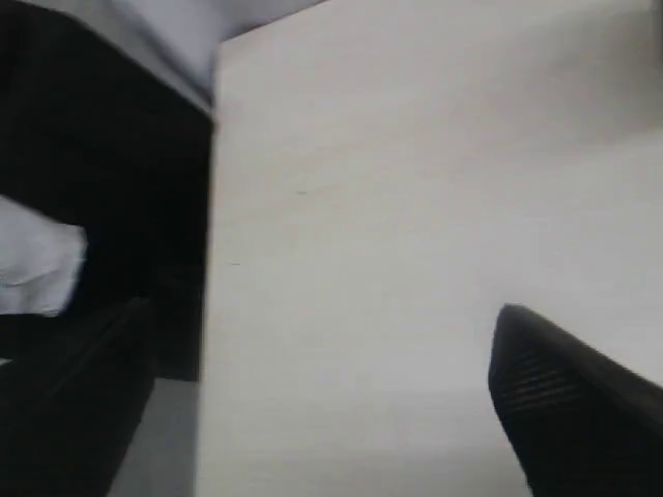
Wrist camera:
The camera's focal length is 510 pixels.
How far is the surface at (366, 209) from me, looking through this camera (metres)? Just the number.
0.313
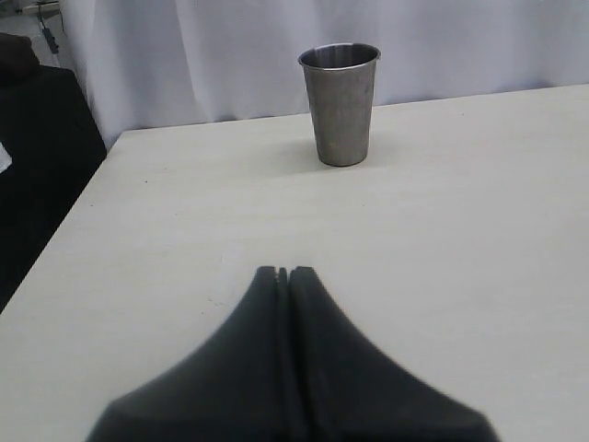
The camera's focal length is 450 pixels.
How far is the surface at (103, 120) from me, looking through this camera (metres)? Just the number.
0.672
